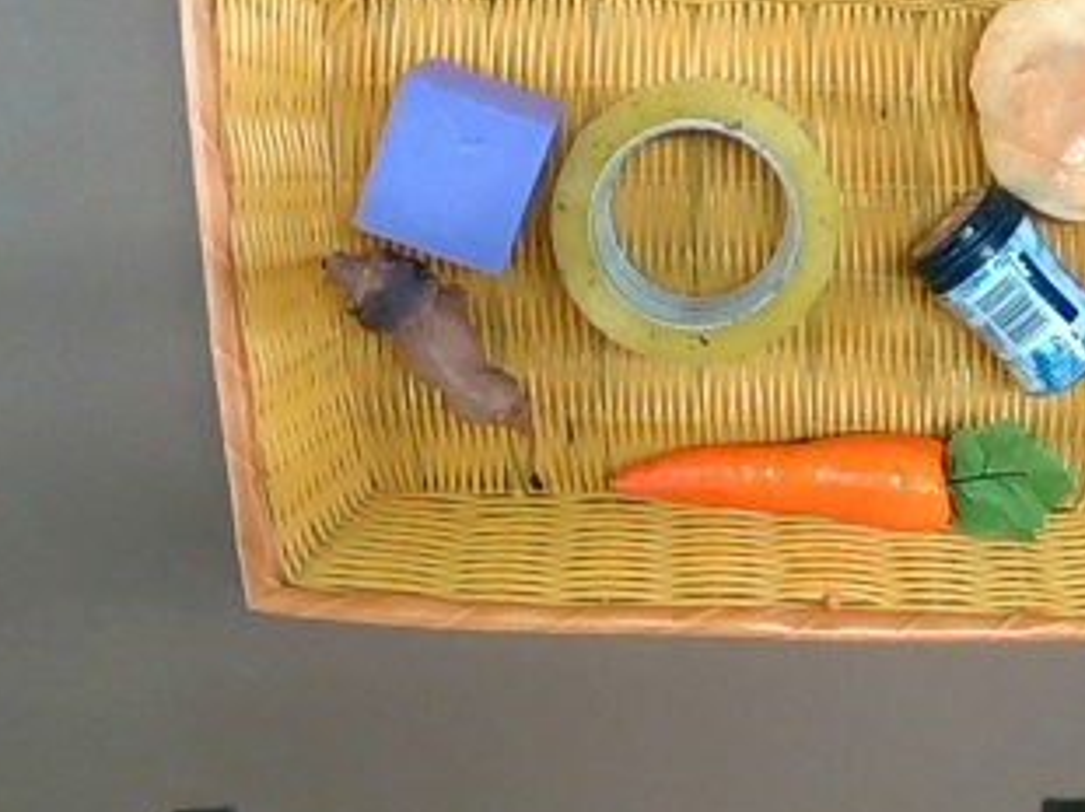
> Looking at the picture, what's the actual width of the tape seen at (x=645, y=316) (inches)? Just the number.
4.4
> The purple block seen at (x=467, y=134): how wide (inches)? Just the number.
2.4
> How far away from the viewer does the tape seen at (x=645, y=316) sit (inches)? Just the number.
21.2
> Depth estimate for the small can seen at (x=988, y=264), please. I need it in inches. Just the number.
21.0
> How far does the carrot seen at (x=988, y=481) lie from the point of view of this shot (inches)? Just the number.
21.9
> Which would the camera see as farther away: the purple block seen at (x=467, y=134) or the yellow tray seen at (x=383, y=509)?
yellow tray
